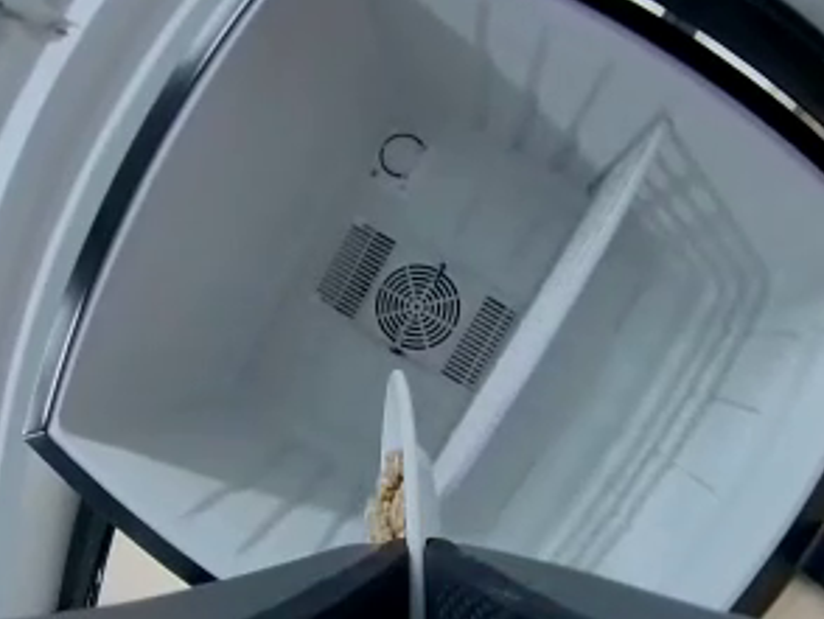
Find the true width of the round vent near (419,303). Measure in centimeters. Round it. 8 centimeters
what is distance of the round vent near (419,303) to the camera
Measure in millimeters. 405 millimeters
